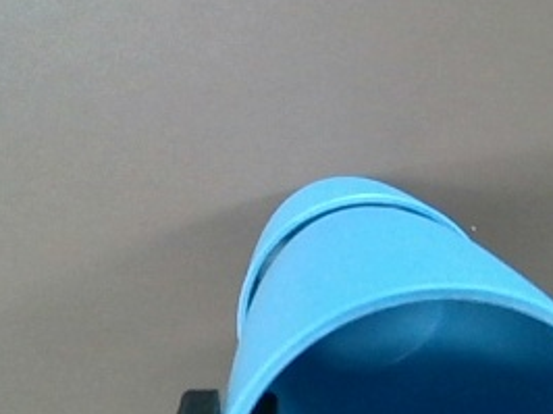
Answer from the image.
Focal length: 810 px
Give the 3D distance separating the surface at (504,271) and the surface at (502,234). A rough figure will do. Answer: Roughly 204 mm
Give the 3D distance separating the surface at (104,290) and the surface at (23,356). A rough figure will do. Answer: Roughly 47 mm
Give the 3D distance separating the surface at (535,11) and the surface at (344,3). A rough figure will do. Answer: Roughly 81 mm
How far away does the surface at (344,3) sit from the point where this was shot? A rough figure will do. Answer: Roughly 330 mm
In terms of distance from the camera, does the surface at (504,271) exceed the surface at (104,290)? Answer: No
